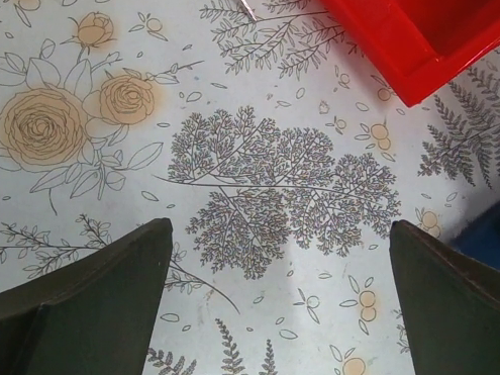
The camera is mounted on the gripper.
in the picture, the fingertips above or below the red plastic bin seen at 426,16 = Below
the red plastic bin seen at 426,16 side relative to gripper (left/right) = Right
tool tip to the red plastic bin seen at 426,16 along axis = 0.177 metres
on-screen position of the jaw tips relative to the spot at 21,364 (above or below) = Above
